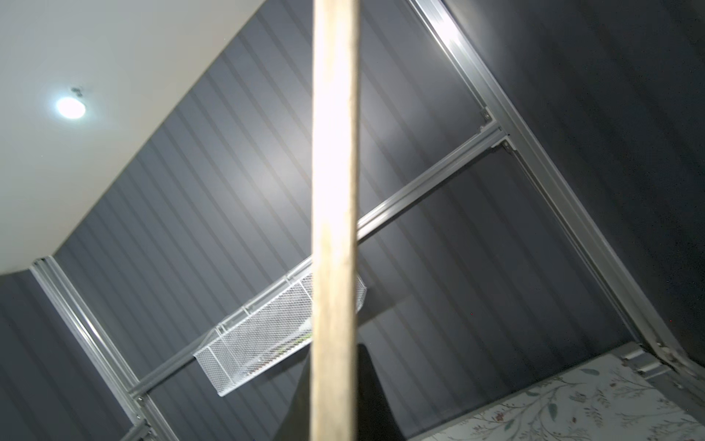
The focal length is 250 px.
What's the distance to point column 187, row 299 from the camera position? 66.2 cm
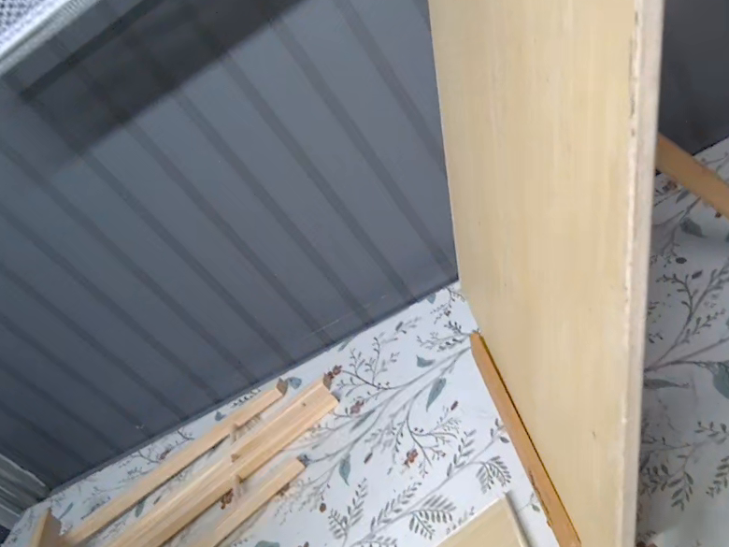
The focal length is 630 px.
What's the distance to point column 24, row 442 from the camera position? 89.0 cm
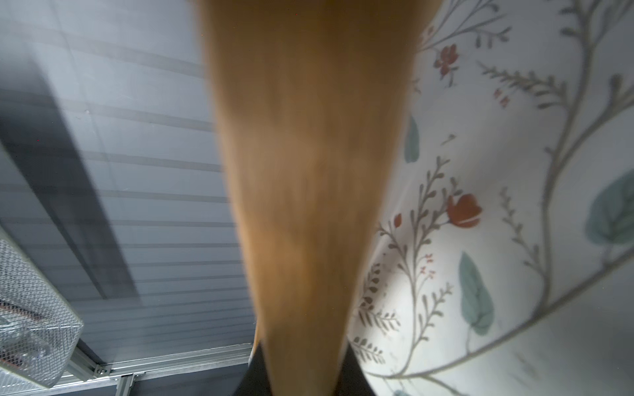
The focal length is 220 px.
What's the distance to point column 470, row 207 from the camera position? 9.6 cm
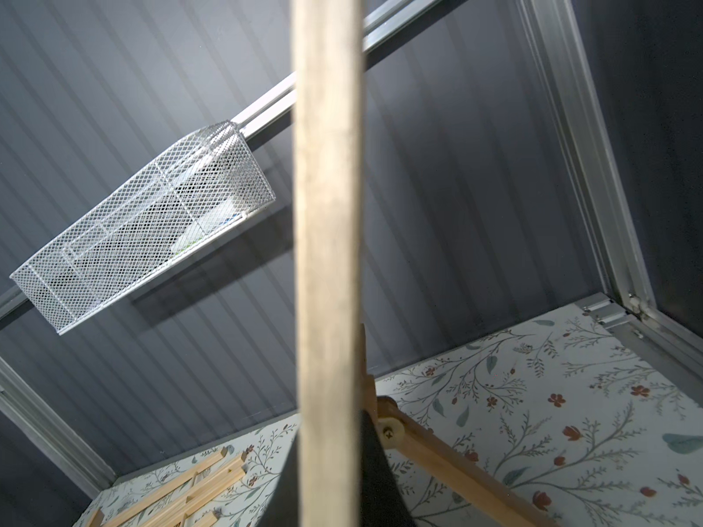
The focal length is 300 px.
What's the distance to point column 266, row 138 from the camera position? 42.4 cm
